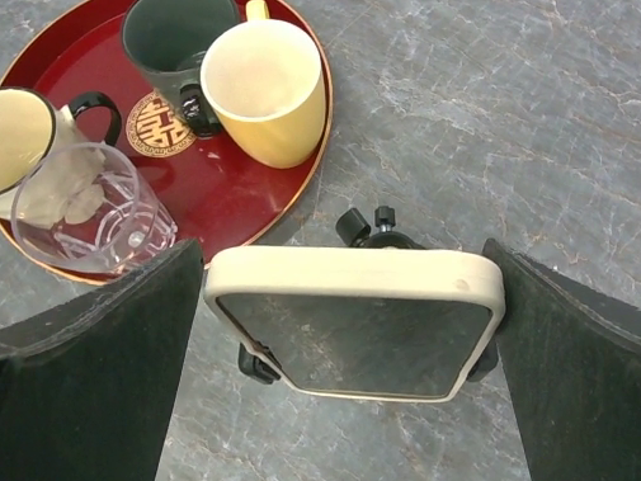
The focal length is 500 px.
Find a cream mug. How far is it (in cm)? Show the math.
Position in the image: (262, 69)
Endpoints: (216, 40), (322, 132)
Size in pixels = sqrt((322 - 216)^2 + (132 - 40)^2) = 140 px
Actual size: about 10.0 cm
Depth = focal length * actual size / size in pixels = 500 * 10.0 / 140 = 35.7 cm
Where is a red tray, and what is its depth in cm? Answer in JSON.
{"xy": [225, 198], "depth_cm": 40.7}
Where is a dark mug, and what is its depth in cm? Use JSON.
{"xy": [174, 23], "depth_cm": 40.4}
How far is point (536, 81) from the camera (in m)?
0.438
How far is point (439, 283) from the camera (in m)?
0.117
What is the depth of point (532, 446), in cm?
10.7
